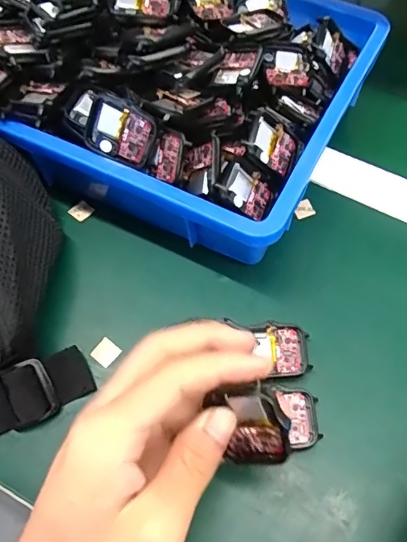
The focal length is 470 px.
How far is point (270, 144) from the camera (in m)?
0.32
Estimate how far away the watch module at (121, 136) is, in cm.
30.5
